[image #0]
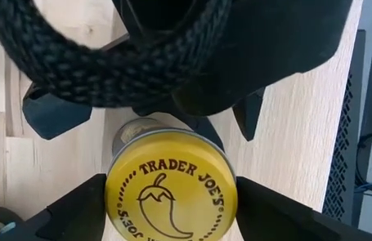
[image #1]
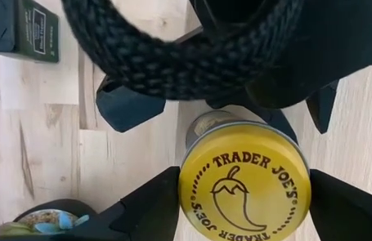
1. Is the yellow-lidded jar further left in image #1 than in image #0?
No
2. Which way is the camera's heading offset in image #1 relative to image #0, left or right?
Left
